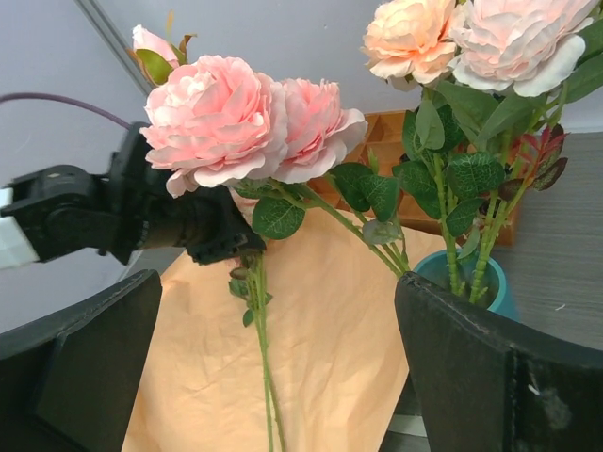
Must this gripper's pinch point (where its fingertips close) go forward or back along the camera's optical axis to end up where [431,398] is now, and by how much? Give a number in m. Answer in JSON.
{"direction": "back", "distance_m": 0.034}

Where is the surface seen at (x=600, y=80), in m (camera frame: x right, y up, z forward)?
(0.159, 0.077, 0.223)

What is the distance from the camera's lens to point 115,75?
2.961 feet

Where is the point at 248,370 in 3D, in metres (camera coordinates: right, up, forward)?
(-0.076, -0.206, 0.574)

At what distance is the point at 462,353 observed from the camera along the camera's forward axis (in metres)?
0.097

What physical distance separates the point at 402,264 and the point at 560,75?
0.477ft

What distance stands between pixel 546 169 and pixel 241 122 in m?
0.206

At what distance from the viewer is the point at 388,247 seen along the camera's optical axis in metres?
0.281

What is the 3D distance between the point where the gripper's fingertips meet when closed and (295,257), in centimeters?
54.2

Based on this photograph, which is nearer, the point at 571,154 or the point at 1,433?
the point at 1,433

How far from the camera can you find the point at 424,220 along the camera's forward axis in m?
0.574

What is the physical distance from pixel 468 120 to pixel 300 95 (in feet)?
0.324

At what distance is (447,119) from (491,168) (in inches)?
1.71

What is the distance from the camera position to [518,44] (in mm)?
191

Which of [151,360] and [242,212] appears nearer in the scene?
[242,212]

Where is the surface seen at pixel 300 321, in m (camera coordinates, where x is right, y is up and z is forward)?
(-0.003, -0.140, 0.597)

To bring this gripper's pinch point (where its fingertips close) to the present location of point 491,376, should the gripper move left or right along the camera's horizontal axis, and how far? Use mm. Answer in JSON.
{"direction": "right", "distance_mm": 48}

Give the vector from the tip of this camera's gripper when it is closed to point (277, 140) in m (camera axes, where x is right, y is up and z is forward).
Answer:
(-0.001, 0.060, 0.042)

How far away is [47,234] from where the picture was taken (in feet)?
1.061

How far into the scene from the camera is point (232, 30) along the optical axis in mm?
768

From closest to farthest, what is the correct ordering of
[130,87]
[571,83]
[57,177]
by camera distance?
[571,83]
[57,177]
[130,87]

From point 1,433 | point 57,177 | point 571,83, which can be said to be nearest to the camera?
point 1,433

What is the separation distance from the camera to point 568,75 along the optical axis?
193 mm

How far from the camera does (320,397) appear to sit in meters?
0.499

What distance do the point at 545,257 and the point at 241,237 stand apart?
381mm

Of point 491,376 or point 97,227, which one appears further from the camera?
point 97,227

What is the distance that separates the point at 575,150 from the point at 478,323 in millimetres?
650
